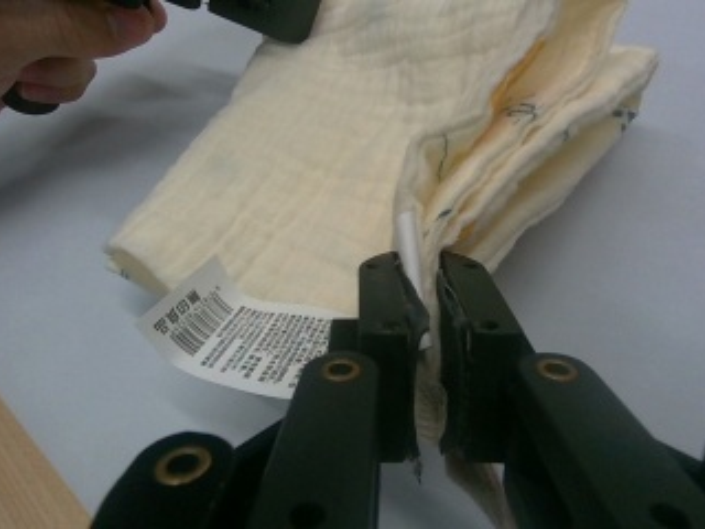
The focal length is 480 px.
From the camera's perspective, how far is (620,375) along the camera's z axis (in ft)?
0.406

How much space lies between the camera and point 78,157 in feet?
0.815

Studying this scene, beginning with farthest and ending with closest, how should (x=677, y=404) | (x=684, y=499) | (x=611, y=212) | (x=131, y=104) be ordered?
(x=131, y=104)
(x=611, y=212)
(x=677, y=404)
(x=684, y=499)

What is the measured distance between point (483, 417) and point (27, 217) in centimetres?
24.5

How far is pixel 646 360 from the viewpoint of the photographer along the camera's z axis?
12.4 centimetres

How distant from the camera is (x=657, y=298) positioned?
131 millimetres

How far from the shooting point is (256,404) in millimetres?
151

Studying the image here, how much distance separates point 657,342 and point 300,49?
0.520ft

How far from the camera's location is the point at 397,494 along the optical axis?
11.1 cm

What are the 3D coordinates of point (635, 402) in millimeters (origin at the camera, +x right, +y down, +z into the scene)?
(73, 36, 120)

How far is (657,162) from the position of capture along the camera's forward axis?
0.151 m

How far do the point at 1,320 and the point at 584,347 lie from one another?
224 millimetres

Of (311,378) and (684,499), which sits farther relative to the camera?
(311,378)

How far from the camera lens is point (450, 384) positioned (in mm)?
81

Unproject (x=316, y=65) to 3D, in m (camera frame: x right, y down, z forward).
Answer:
(-0.013, -0.075, 0.180)

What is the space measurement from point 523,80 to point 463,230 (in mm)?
52

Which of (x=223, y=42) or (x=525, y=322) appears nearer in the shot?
(x=525, y=322)

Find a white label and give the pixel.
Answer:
(230, 331)
